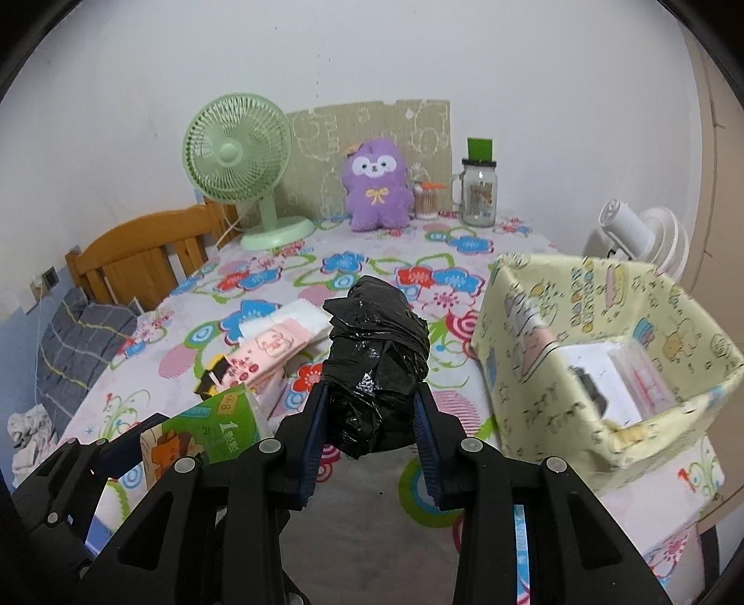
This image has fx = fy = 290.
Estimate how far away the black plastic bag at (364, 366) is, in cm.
12.3
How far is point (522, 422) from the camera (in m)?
0.13
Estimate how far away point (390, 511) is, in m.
0.15
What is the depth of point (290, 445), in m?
0.08
